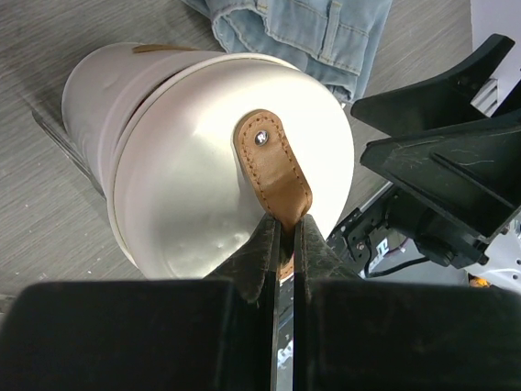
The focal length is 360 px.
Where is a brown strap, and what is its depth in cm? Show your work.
Location: (265, 153)
Endpoints: (251, 182), (296, 162)
Size in pixels = √((296 - 251)² + (182 - 162)²) = 49 px
True size ≈ 1.8 cm
Depth = focal length · true size / size in pixels = 360 · 1.8 / 49 = 13.2 cm
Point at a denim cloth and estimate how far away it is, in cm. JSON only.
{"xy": [312, 11], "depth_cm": 33.7}
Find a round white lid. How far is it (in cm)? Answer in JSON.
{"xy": [185, 206], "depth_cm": 12.5}
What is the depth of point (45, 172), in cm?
26.6
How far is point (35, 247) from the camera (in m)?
0.28
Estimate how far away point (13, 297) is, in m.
0.28
